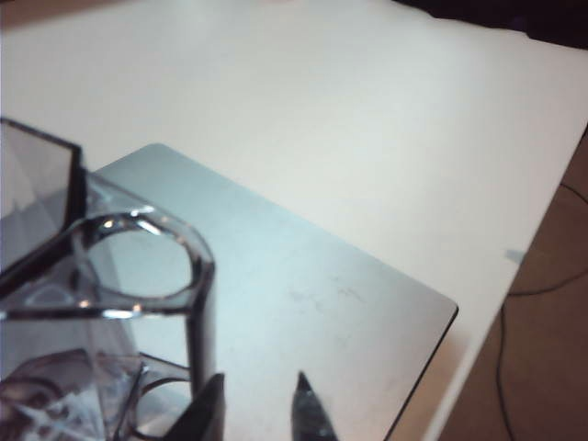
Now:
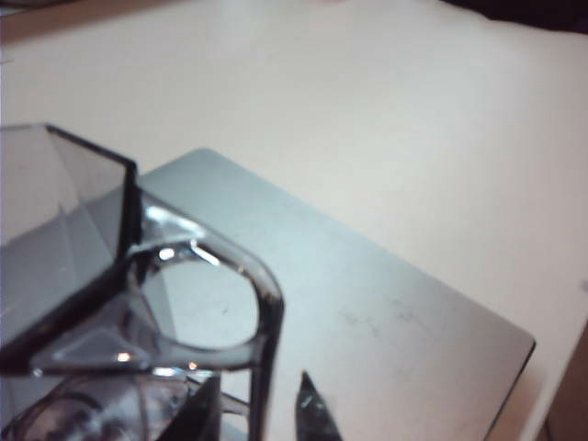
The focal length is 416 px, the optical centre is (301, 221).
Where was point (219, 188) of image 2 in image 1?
[171, 181]
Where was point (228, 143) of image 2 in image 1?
[181, 139]
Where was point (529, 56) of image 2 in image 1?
[469, 53]
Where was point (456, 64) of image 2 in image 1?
[401, 61]
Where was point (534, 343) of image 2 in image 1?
[457, 308]
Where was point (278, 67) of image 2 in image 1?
[231, 64]
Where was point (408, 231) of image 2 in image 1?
[353, 217]
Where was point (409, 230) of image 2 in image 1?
[354, 215]
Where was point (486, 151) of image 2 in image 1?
[426, 141]
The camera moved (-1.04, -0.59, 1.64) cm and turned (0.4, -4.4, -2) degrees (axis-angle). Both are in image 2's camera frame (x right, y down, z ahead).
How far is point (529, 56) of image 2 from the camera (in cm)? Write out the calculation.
In image 1: (469, 53)
Lens distortion: small
With the camera's turn undone = (469, 53) rotated by (-0.4, 4.4, 2) degrees = (513, 57)
Parallax in x = 513 - 529 = -16 px
Pixels from centre = 513 - 301 = 212 px
Depth = (focal length × move right - pixels from centre × move ahead) / parallax = (416 × (-1.04) - 212 × 1.64) / (-16) = (-432.64 - 347.68) / (-16) = -780.32 / (-16) = 48.8 cm
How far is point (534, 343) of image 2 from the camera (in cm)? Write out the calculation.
In image 1: (457, 308)
Lens distortion: small
With the camera's turn undone = (457, 308) rotated by (-0.4, 4.4, 2) degrees = (492, 320)
Parallax in x = 492 - 534 = -42 px
Pixels from centre = 492 - 301 = 191 px
Depth = (focal length × move right - pixels from centre × move ahead) / parallax = (416 × (-1.04) - 191 × 1.64) / (-42) = (-432.64 - 313.24) / (-42) = -745.88 / (-42) = 17.8 cm
